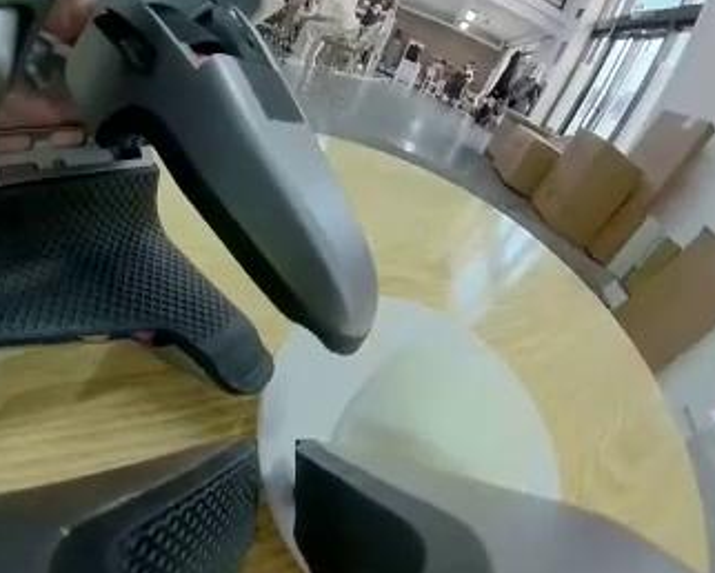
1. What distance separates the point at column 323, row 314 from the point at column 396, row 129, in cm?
248.9 cm
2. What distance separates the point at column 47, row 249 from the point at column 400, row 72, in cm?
745.6 cm
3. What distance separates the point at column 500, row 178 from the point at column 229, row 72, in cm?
285.4 cm
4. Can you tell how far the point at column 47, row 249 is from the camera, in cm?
8.3 cm
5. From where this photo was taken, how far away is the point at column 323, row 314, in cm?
9.2 cm
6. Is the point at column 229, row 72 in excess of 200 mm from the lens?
no
